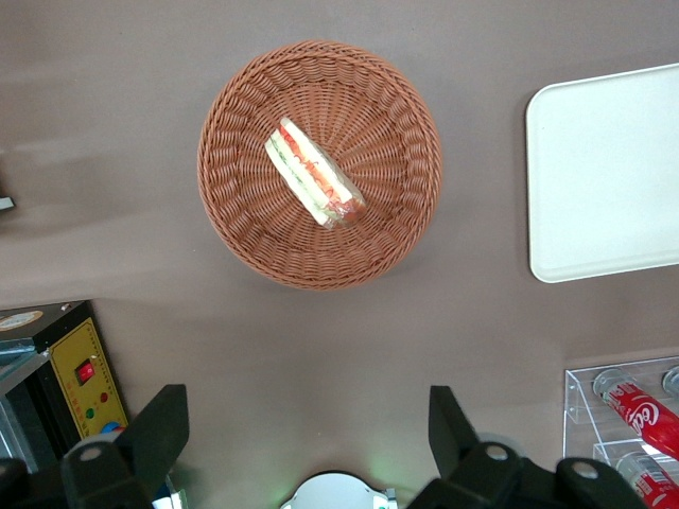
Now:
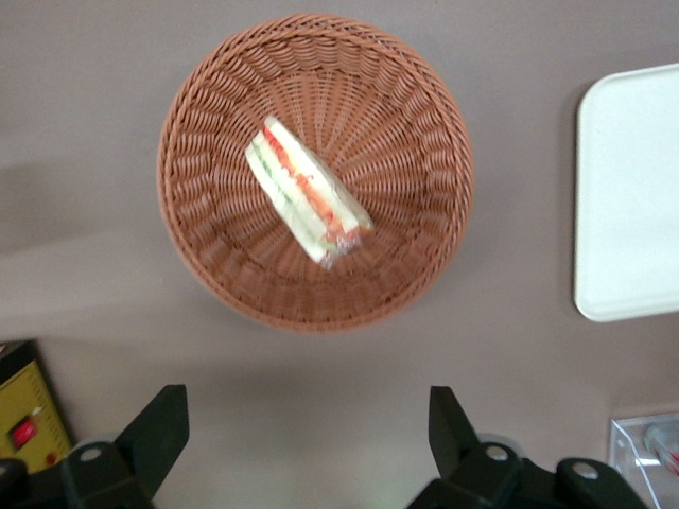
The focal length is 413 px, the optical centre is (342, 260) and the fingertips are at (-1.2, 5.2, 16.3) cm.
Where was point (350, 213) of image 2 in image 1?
[347, 190]
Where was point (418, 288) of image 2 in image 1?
[401, 253]
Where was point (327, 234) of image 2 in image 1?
[329, 204]
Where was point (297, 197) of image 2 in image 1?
[306, 178]
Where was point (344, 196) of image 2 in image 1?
[342, 178]
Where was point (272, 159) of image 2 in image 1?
[286, 150]
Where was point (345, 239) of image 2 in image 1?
[342, 208]
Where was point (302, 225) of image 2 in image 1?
[310, 198]
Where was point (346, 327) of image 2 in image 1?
[344, 284]
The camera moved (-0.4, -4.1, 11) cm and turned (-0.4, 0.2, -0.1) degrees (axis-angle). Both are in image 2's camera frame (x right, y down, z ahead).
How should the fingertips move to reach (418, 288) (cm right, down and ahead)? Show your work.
In image 1: (401, 253)
Lens distortion: small
Corrected for the turn = (401, 253) rotated by (0.4, -0.2, 0.1) degrees = (400, 250)
Disparity in y = 250 − 288 = -38 px
Pixels from centre = 250 − 260 = -10 px
Depth = (focal length × move down − pixels from centre × move ahead) / disparity = (413 × (-4.1) − (-10) × 11) / (-38) = (-1693.3 − (-110)) / (-38) = -1583.3 / (-38) = 41.7 cm
Right of the camera = (x − centre x) × depth / focal length = (418 − 342) × 41.7 / 413 = 7.7 cm
Down from the camera = (y − centre y) × depth / focal length = (288 − 260) × 41.7 / 413 = 2.8 cm
Offset = (right, down, depth) − fingertips = (7.7, 2.8, 41.7) − (-1.2, 5.2, 16.3) = (8.9, -2.4, 25.4) cm
Between the fingers? no
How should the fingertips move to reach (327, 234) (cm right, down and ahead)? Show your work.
In image 1: (329, 204)
Lens distortion: small
Corrected for the turn = (329, 204) rotated by (0.4, -0.2, 0.1) degrees = (328, 201)
Disparity in y = 201 − 234 = -33 px
Pixels from centre = 201 − 260 = -59 px
Depth = (focal length × move down − pixels from centre × move ahead) / disparity = (413 × (-4.1) − (-59) × 11) / (-33) = (-1693.3 − (-649)) / (-33) = -1044.3 / (-33) = 31.6 cm
Right of the camera = (x − centre x) × depth / focal length = (327 − 342) × 31.6 / 413 = -1.1 cm
Down from the camera = (y − centre y) × depth / focal length = (234 − 260) × 31.6 / 413 = -2.0 cm
Offset = (right, down, depth) − fingertips = (-1.1, -2.0, 31.6) − (-1.2, 5.2, 16.3) = (0.1, -7.2, 15.3) cm
Between the fingers? no
